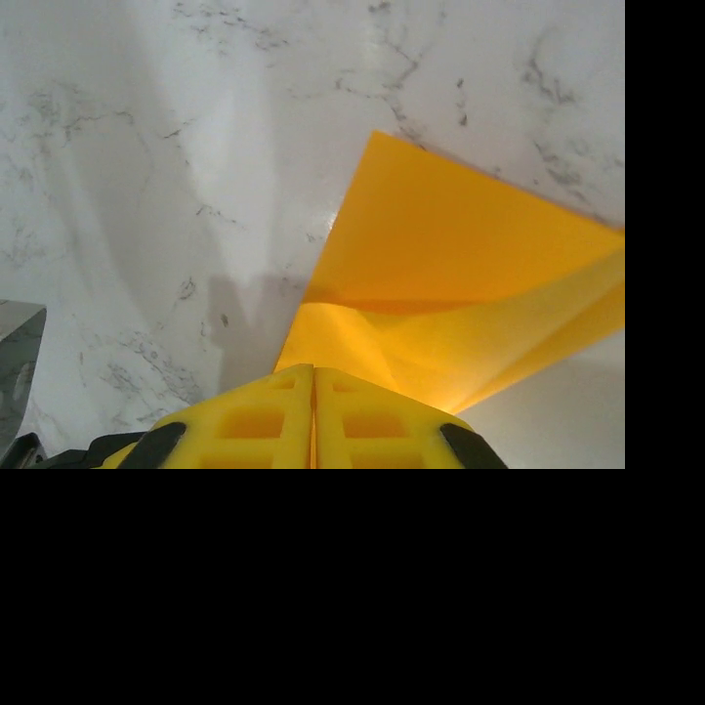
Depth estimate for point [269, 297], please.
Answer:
14.5 cm
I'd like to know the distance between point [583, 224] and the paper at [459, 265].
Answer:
2.9 cm
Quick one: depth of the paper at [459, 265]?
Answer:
10.2 cm
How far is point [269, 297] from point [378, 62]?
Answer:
8.9 cm
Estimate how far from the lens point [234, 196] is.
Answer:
15.3 cm
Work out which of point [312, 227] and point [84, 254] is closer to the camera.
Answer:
Point [312, 227]
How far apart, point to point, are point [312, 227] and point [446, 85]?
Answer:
6.0 cm
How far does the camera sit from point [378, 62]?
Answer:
11.6 cm
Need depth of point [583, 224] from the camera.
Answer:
8.7 cm
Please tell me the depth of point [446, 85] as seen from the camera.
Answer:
10.5 cm
